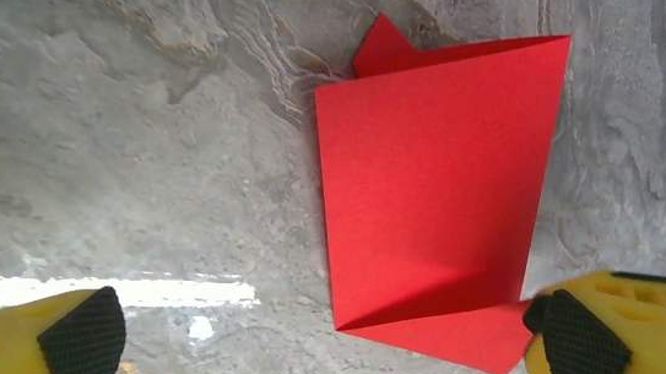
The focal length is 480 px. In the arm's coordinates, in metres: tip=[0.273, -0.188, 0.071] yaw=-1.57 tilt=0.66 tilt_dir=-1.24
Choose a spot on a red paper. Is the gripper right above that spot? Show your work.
Red paper: at (436, 140)
Spot straight below the gripper: (212, 215)
Offset right in the picture ≈ 0.070 m
Offset up in the picture ≈ 0.016 m
Picture right, in the arm's axes = (cos(yaw), sin(yaw)) = (cos(-1.57), sin(-1.57)) = (0.001, -1.000)
Picture up, in the arm's axes = (-sin(yaw), cos(yaw)) = (1.000, 0.001)
Move = offset right × picture right + offset up × picture up = 0.070 × (0.001, -1.000) + 0.016 × (1.000, 0.001) = (0.016, -0.070) m
Target = tip + move = (0.273, -0.188) + (0.016, -0.070) = (0.289, -0.258) m
Length of the move = √(0.016² + (-0.070)²) = 0.072 m
Lined up (within 0.02 m)? 0.072 ≥ 0.02, so no
